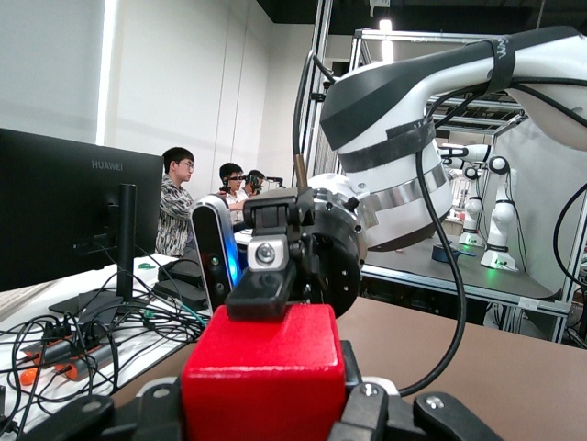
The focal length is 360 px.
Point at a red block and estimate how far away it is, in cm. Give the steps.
Pixel: (261, 380)
Edge pixels: (182, 372), (344, 372)
Apparent size = 344 - 182 = 162 px
Actual size ≈ 4.9 cm
Depth = focal length · actual size / apparent size = 360 · 4.9 / 162 = 10.9 cm
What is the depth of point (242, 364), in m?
0.108
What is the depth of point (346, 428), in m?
0.089
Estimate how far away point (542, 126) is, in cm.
38.8
